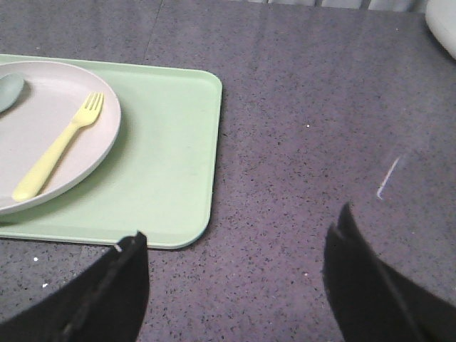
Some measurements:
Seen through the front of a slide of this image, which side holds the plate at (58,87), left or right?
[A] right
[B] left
[B]
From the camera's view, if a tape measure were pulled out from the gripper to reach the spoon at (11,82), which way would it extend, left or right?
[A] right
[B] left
[B]
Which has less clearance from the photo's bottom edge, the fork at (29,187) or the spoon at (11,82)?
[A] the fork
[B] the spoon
[A]
